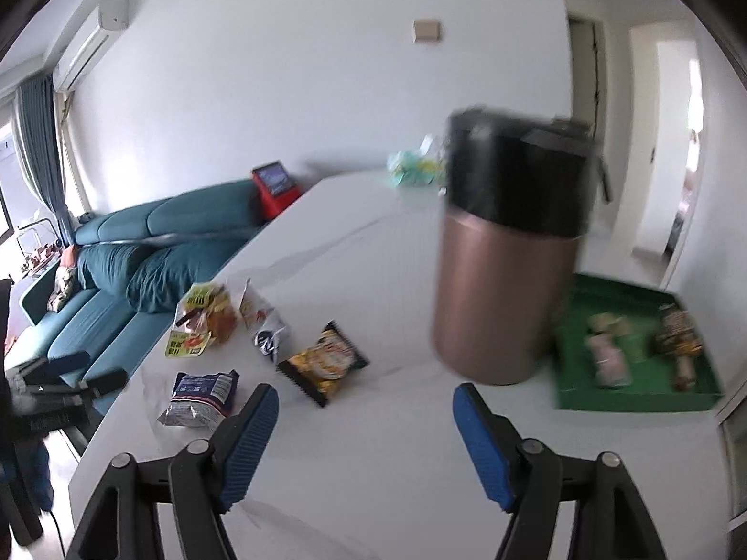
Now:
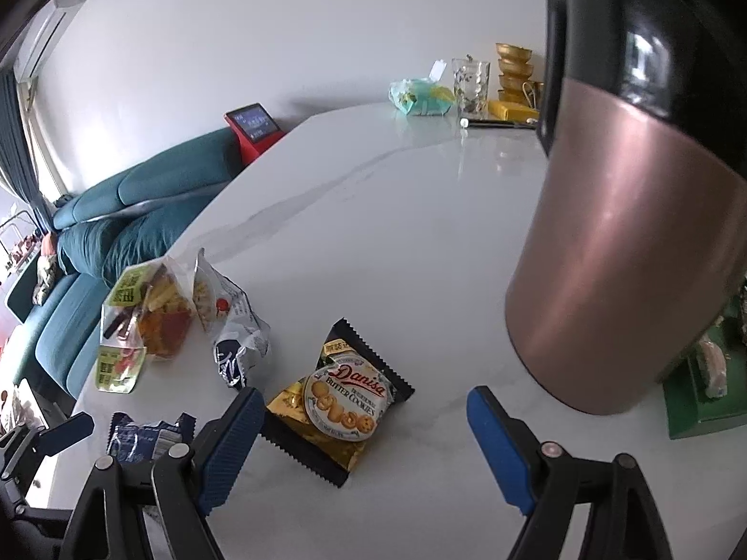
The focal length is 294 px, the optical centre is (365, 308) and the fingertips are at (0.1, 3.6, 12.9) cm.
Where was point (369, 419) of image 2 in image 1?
[341, 368]
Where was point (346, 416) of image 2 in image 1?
[330, 366]
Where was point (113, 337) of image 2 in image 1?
[183, 326]
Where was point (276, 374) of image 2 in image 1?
[292, 350]
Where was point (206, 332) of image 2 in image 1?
[248, 329]
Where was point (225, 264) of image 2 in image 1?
[260, 291]
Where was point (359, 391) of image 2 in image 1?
[338, 354]
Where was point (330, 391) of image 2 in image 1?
[323, 354]
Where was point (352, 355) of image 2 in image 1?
[336, 337]
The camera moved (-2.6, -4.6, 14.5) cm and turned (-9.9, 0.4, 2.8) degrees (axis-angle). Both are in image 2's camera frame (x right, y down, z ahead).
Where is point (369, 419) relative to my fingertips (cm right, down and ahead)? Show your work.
In image 1: (341, 368)
Lens distortion: small
Without the rotation = (341, 368) rotated by (9.9, -0.4, -2.8) degrees = (341, 318)
Shift in y = 318 − 419 = -101 px
Pixels from centre = 318 − 308 = 10 px
Depth = (focal length × move down − pixels from centre × move ahead) ÷ shift = (294 × (-4.6) − 10 × 14.5) ÷ (-101) = (-1352.4 − 145) ÷ (-101) = -1497.4 ÷ (-101) = 14.8 cm
Right of the camera ≈ 0.2 cm
Down from the camera ≈ 5.9 cm
From the fingertips = (right, down, depth) − fingertips = (0.2, 5.9, 14.8) − (0.1, 3.6, 12.9) = (0.1, 2.3, 1.9) cm
If I closed now, would that point be between the fingertips? no
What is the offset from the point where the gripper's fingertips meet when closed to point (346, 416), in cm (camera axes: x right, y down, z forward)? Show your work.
In image 1: (330, 366)
Lens distortion: small
Without the rotation = (330, 366) rotated by (9.9, -0.4, -2.8) degrees = (330, 316)
Shift in y = 316 − 416 = -100 px
Pixels from centre = 316 − 308 = 8 px
Depth = (focal length × move down − pixels from centre × move ahead) ÷ shift = (294 × (-4.6) − 8 × 14.5) ÷ (-100) = (-1352.4 − 116) ÷ (-100) = -1468.4 ÷ (-100) = 14.7 cm
Right of the camera ≈ -1.0 cm
Down from the camera ≈ 5.6 cm
From the fingertips = (right, down, depth) − fingertips = (-1.0, 5.6, 14.7) − (0.1, 3.6, 12.9) = (-1.1, 2.0, 1.8) cm
If I closed now, would that point be between the fingertips? no
